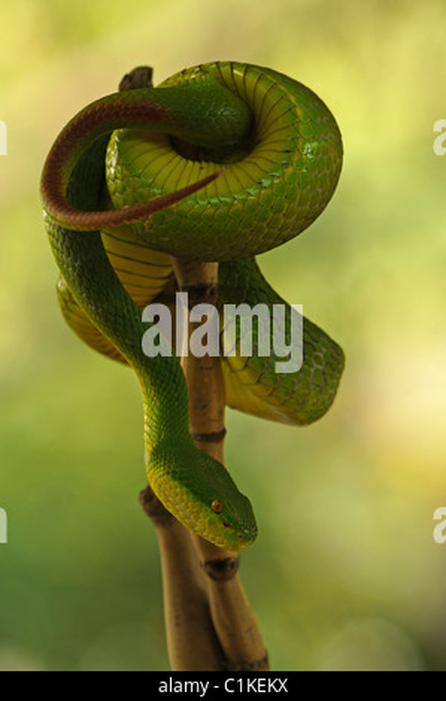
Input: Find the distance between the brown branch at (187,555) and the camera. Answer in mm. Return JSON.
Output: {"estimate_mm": 420}
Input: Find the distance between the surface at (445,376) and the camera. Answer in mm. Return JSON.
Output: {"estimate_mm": 549}
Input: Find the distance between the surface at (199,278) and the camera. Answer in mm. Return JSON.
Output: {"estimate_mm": 370}
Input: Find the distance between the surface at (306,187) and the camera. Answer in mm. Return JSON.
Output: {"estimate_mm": 329}
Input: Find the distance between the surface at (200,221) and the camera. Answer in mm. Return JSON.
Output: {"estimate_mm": 324}
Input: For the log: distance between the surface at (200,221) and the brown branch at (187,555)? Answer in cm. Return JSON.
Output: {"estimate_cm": 13.7}
